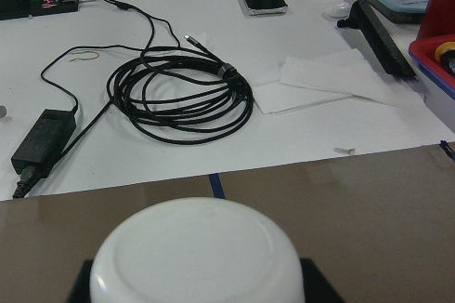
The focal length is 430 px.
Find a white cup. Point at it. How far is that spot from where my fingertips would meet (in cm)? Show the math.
Where the fingertips would meet: pixel (196, 279), depth ≈ 16.0 cm
White cup: pixel (194, 271), depth ≈ 11.2 cm
Forward = object depth − fingertip depth = 11.2 − 16.0 = -4.8 cm
Right of the fingertips ≈ -0.4 cm
Down from the fingertips ≈ -1.9 cm
Distance = √(forward² + right² + down²) = √((-4.8)² + (-0.4)² + (-1.9)²) = 5.2 cm
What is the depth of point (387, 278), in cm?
34.2
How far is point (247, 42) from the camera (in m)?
0.785
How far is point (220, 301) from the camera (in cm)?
10.2
